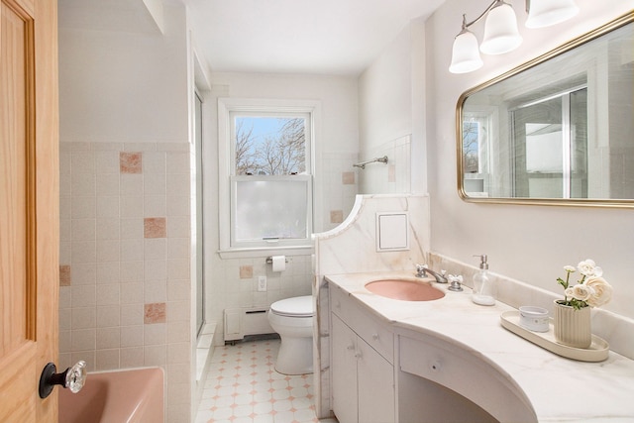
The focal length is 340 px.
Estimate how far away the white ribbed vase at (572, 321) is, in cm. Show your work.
Endpoints: (555, 301), (588, 348)
Physical size: about 15.1 cm
Apparent size = sqrt((588 - 555)^2 + (348 - 301)^2) = 57 px
Depth = focal length * physical size / apparent size = 340 * 15.1 / 57 = 90.1 cm
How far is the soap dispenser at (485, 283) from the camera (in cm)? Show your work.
Endpoints: (477, 254), (484, 306)
Physical size: about 21.1 cm
Apparent size = sqrt((484 - 477)^2 + (306 - 254)^2) = 52 px
Depth = focal length * physical size / apparent size = 340 * 21.1 / 52 = 138.0 cm
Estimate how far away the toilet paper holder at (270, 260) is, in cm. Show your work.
Endpoints: (265, 260), (288, 260)
Physical size: about 19.5 cm
Apparent size = 288 - 265 = 23 px
Depth = focal length * physical size / apparent size = 340 * 19.5 / 23 = 288.3 cm
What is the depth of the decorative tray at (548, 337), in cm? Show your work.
Endpoints: (500, 322), (608, 355)
Physical size: about 30.6 cm
Apparent size = sqrt((608 - 500)^2 + (355 - 322)^2) = 113 px
Depth = focal length * physical size / apparent size = 340 * 30.6 / 113 = 92.1 cm
